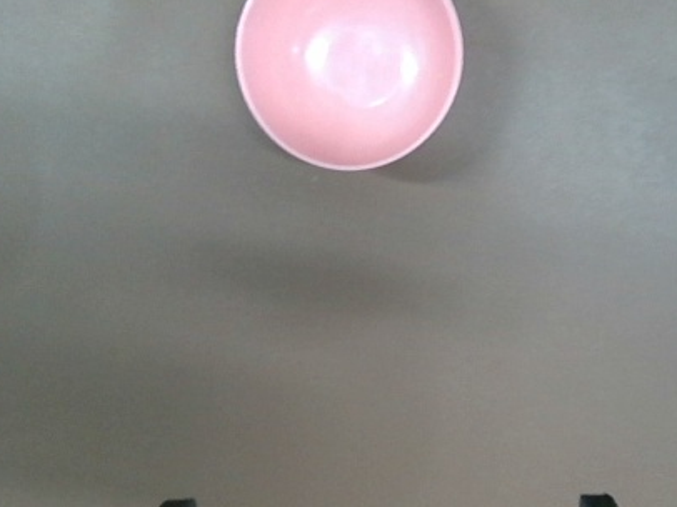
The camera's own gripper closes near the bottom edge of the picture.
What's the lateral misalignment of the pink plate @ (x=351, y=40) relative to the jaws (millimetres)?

42 mm to the left

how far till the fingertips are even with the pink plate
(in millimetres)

286 mm

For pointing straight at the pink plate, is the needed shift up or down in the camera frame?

up

